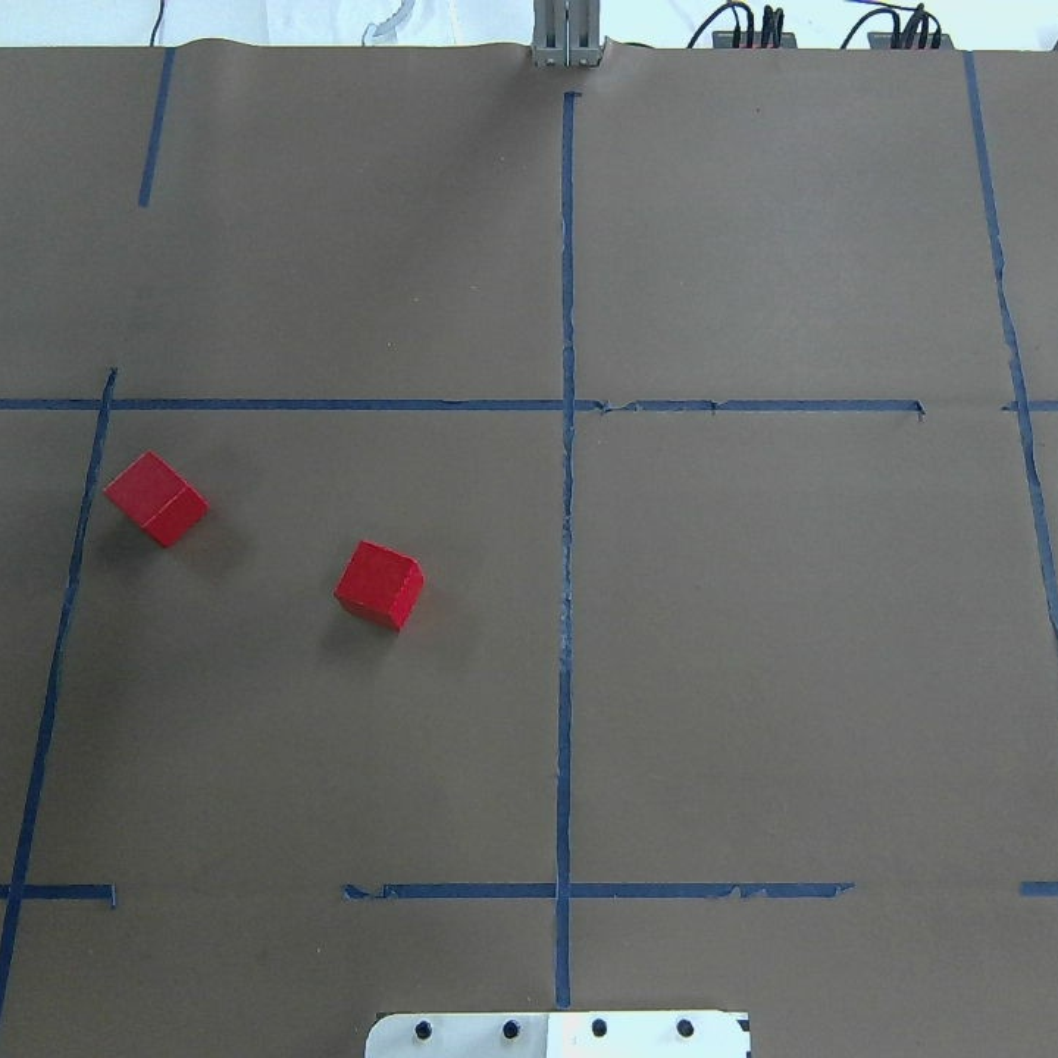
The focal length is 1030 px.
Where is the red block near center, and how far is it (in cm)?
(379, 584), 78.8 cm
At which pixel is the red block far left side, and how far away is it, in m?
(168, 507), 0.807 m
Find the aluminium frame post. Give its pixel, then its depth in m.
(565, 34), 0.989 m
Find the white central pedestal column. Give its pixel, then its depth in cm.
(434, 1033), 71.0 cm
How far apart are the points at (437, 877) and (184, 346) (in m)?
0.515
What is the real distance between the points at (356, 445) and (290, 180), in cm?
29.1
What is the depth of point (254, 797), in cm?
78.1
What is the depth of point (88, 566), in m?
0.843
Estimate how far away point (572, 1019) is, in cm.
71.1
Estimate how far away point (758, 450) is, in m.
0.887
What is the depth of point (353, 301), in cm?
93.4
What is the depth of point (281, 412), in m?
0.895
